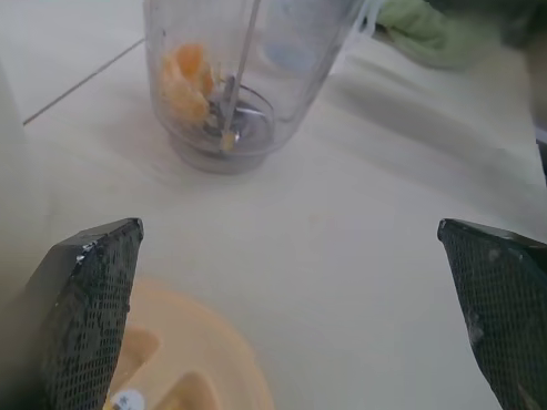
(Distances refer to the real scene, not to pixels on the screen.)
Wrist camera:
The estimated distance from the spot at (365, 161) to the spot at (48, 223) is 23.1 cm.
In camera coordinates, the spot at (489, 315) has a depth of 8.1 cm.
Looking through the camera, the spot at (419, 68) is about 51.2 cm away.
